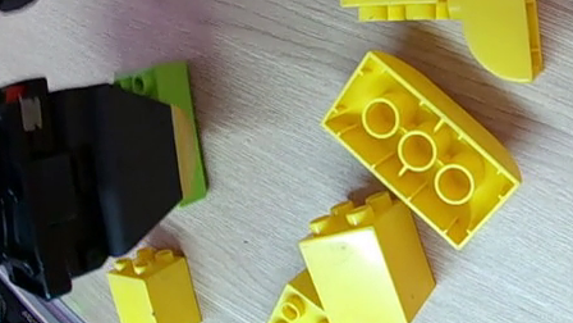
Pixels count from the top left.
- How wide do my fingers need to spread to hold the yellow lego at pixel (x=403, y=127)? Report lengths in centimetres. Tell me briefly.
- Measured across, the yellow lego at pixel (x=403, y=127) comes to 3.5cm.
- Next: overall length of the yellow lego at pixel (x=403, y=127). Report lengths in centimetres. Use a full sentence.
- The longest side of the yellow lego at pixel (x=403, y=127) is approximately 6.3cm.
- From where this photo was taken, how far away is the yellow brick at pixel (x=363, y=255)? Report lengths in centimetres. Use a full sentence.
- The distance between the camera and the yellow brick at pixel (x=363, y=255) comes out to 17.9cm.
